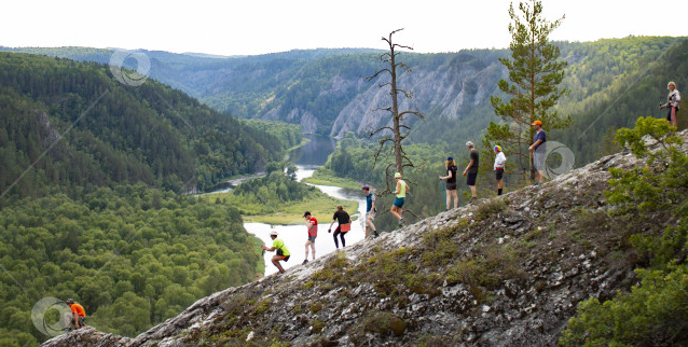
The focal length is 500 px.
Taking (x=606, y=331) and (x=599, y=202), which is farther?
(x=599, y=202)

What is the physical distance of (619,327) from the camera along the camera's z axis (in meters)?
8.51

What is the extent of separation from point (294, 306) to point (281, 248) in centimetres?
407

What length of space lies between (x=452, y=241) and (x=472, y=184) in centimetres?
410

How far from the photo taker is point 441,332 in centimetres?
1212

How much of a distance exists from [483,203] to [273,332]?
25.5 ft

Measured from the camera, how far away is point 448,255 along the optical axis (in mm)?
14590

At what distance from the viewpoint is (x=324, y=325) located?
14.2m

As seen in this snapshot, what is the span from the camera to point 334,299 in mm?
15153

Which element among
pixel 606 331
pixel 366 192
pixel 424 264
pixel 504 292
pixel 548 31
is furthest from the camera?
pixel 548 31

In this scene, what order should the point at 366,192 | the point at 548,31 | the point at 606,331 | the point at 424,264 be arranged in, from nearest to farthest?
1. the point at 606,331
2. the point at 424,264
3. the point at 366,192
4. the point at 548,31

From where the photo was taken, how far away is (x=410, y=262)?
1523 cm

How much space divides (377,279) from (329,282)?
75.9 inches

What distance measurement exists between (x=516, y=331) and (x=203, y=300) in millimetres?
11862

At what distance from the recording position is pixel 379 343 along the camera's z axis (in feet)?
41.4

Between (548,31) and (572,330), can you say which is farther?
(548,31)

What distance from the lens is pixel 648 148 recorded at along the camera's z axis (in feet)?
36.8

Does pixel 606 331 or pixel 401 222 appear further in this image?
pixel 401 222

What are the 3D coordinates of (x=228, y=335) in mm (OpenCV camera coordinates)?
(-3512, 4942, 15422)

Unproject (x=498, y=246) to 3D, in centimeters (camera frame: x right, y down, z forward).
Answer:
(438, 206, 1398)

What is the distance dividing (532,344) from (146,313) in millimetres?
71017

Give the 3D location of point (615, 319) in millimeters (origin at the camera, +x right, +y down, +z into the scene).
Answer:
(4733, 2550, 8555)

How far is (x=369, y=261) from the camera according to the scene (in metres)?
16.5
